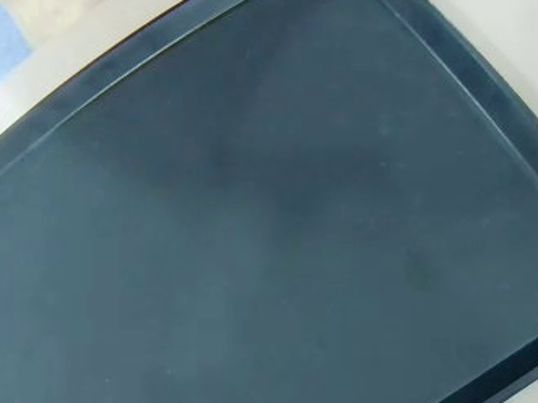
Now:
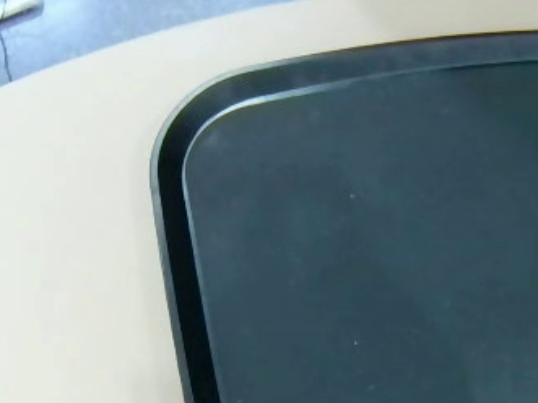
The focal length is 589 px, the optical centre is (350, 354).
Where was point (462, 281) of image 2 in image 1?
[134, 313]
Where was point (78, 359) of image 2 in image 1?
out of view
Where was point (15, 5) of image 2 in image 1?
out of view
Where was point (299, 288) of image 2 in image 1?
[12, 375]
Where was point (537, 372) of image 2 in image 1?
[229, 378]
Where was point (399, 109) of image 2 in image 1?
[56, 165]
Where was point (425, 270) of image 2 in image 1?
[100, 316]
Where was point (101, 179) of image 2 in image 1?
out of view
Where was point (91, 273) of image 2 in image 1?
out of view
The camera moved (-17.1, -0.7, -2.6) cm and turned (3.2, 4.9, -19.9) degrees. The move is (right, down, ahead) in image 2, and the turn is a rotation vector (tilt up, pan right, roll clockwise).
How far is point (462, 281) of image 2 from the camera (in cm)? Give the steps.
Same point in image 1: (134, 313)
Lens distortion: too large to triangulate
Depth by eye: about 28.7 cm
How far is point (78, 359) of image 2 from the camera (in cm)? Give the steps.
Same point in image 1: out of view, so can't triangulate
Depth by eye: about 27.7 cm
